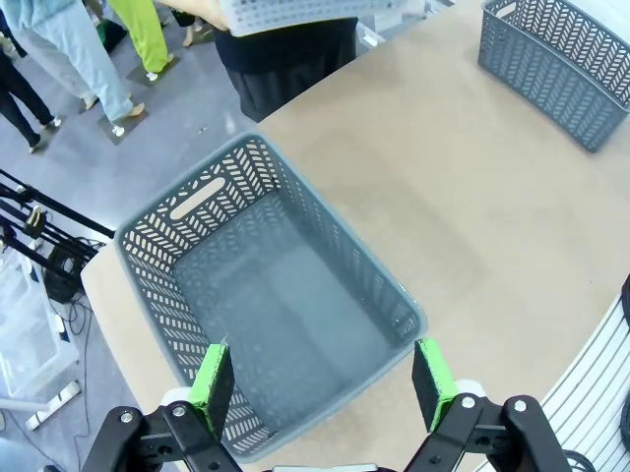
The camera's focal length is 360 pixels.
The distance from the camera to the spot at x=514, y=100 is 51.9 centimetres.
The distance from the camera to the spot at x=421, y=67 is 57.3 centimetres.
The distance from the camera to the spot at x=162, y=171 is 173.0 centimetres.
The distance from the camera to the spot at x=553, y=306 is 39.2 centimetres.
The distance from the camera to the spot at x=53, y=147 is 203.8 centimetres.
